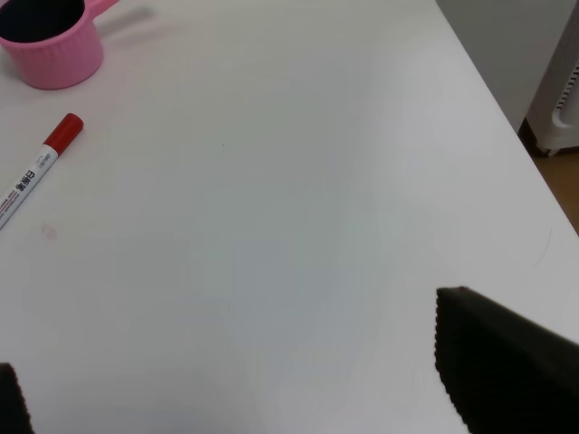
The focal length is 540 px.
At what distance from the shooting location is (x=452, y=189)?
422 millimetres

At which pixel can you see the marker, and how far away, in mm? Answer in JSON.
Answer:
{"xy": [39, 171], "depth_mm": 425}

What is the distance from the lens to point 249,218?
0.407 metres

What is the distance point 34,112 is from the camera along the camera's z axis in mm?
485

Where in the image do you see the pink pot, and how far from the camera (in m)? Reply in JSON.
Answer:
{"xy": [50, 41], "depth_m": 0.454}

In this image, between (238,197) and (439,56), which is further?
(439,56)

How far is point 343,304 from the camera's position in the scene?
366 mm

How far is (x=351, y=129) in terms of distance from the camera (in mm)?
461

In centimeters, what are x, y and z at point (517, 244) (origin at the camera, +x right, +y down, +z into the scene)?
(16.4, 1.7, 39.3)

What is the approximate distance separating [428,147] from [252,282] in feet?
0.612

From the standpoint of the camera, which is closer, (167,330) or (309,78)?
(167,330)

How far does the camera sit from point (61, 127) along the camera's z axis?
0.444m

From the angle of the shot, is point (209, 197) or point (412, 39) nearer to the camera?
point (209, 197)

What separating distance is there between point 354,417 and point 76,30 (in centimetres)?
37.2

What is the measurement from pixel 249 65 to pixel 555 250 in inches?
12.10

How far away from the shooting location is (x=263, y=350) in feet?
1.146

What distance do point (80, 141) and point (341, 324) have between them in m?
0.266

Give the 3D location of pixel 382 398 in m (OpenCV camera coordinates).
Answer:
(0.057, 0.108, 0.332)

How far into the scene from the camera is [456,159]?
0.439 m
